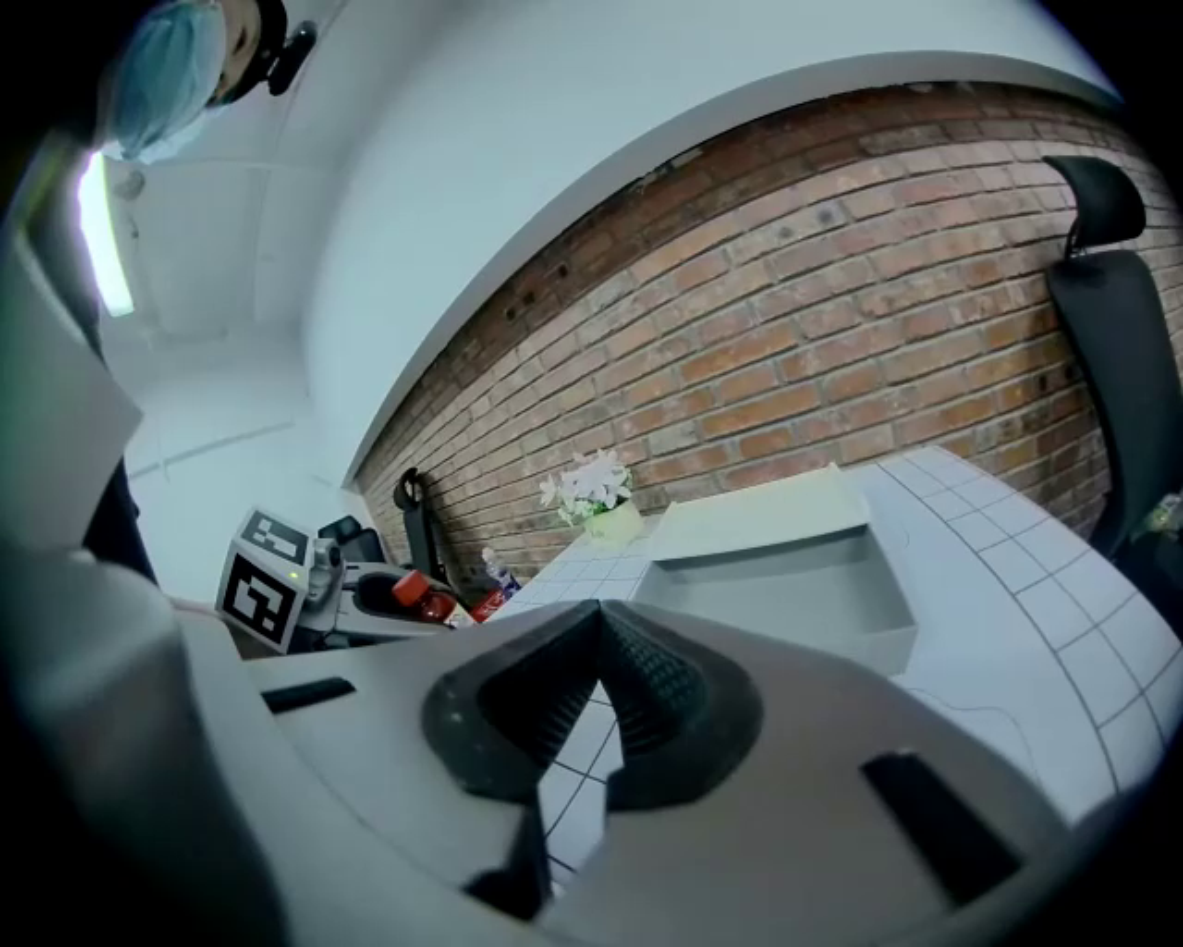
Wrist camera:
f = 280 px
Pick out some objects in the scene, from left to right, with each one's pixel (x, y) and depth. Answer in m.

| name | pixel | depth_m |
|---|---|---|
| black office chair | [357, 544] | 1.685 |
| small plastic bottle | [413, 592] | 0.210 |
| small plastic bottle | [509, 585] | 0.892 |
| white flower pot | [620, 526] | 0.555 |
| gray open box | [834, 592] | 0.211 |

